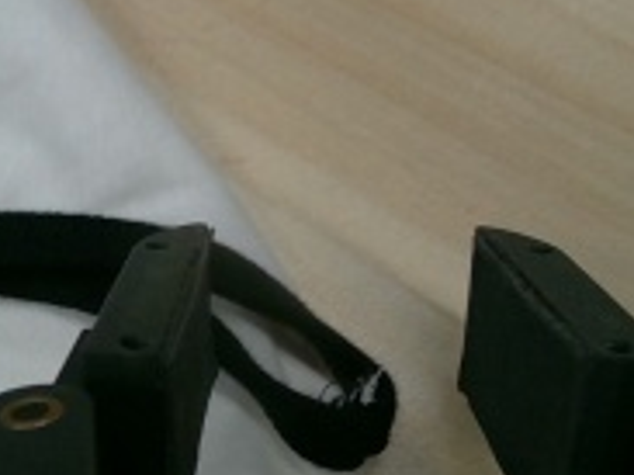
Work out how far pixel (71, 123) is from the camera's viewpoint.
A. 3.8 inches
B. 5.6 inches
B. 5.6 inches
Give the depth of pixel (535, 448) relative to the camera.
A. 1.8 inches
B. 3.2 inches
B. 3.2 inches
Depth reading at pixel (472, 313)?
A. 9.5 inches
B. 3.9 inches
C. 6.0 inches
B. 3.9 inches
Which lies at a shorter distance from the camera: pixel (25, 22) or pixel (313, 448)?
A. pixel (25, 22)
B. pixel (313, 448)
B. pixel (313, 448)
